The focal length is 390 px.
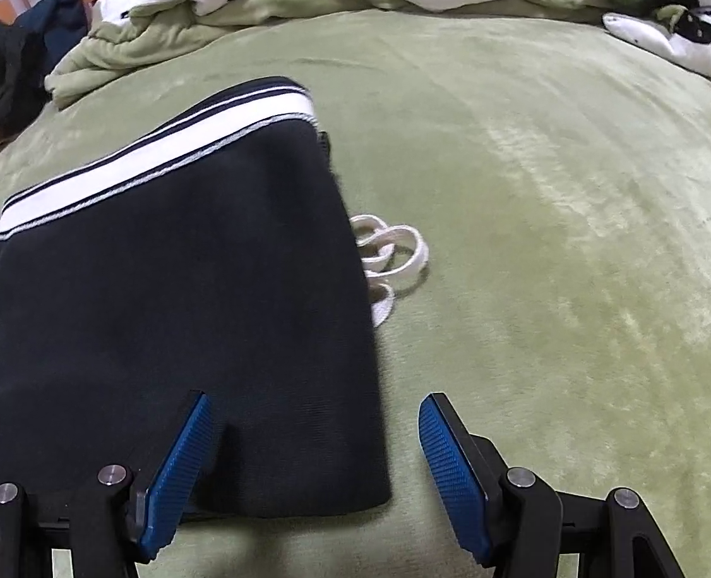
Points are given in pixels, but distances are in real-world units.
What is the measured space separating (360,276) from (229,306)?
0.06 meters

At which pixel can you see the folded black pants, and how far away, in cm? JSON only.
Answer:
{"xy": [168, 325], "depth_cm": 16.6}

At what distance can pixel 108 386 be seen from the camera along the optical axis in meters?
0.16

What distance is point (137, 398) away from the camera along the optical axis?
0.15 metres

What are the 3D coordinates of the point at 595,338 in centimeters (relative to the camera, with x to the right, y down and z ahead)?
(12.3, 2.4, 17.0)

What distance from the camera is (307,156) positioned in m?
0.18

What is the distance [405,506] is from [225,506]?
72 mm

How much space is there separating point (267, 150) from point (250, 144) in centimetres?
1.4

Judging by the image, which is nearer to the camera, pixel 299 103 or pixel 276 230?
pixel 276 230

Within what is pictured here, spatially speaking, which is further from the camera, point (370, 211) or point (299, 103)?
point (370, 211)

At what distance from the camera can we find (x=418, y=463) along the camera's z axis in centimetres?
15.2

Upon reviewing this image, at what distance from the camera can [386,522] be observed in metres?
0.14

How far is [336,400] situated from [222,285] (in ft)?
0.24

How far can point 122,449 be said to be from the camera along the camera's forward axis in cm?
14.0

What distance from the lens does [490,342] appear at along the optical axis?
18.0 centimetres

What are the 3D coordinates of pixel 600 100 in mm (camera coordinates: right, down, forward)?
(253, -190, 304)

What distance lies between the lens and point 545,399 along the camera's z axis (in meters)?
0.16

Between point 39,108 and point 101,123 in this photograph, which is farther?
point 39,108
